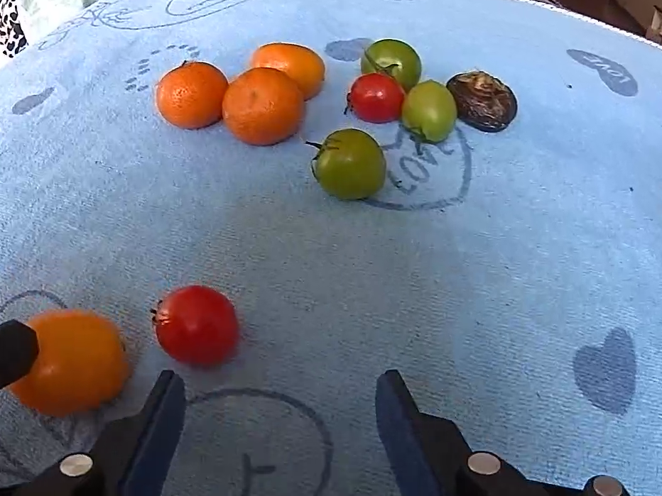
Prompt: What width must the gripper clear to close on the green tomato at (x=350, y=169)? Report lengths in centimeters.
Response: about 3 centimeters

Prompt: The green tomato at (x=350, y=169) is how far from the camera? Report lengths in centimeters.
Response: about 17 centimeters

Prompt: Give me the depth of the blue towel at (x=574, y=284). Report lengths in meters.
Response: about 0.15 meters

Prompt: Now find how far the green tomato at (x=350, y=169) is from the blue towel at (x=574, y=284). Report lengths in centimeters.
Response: about 11 centimeters

